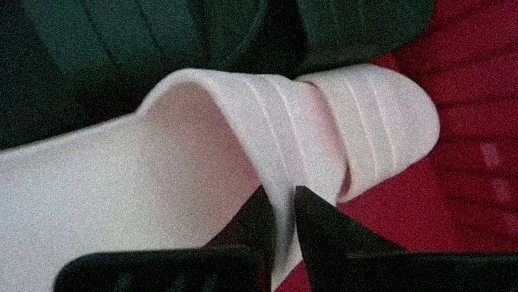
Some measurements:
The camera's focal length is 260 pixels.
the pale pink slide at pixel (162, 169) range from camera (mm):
127
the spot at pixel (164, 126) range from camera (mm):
124
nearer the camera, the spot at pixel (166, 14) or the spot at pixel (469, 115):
spot at pixel (166, 14)
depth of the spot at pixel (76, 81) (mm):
115
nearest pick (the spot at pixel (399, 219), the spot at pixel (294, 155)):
spot at pixel (294, 155)
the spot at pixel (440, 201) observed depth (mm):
259
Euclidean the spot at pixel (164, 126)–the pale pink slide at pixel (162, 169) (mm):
21
